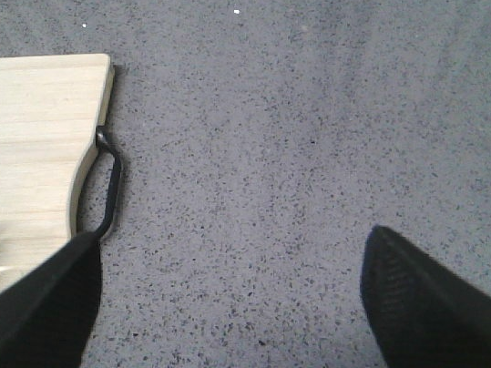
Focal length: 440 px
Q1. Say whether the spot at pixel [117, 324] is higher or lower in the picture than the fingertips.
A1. The spot at pixel [117, 324] is lower in the picture.

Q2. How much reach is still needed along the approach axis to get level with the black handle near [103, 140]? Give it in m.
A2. 0.219 meters.

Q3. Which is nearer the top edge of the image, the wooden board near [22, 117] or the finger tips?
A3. The wooden board near [22, 117] is closer to the top edge than the finger tips.

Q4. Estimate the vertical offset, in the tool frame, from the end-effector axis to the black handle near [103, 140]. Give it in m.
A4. Move 0.048 meters down.

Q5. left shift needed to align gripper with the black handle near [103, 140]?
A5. Yes

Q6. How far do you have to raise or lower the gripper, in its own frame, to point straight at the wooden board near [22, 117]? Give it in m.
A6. Shift 0.035 meters down.

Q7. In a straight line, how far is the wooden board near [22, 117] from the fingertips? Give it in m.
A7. I estimate 0.290 meters.

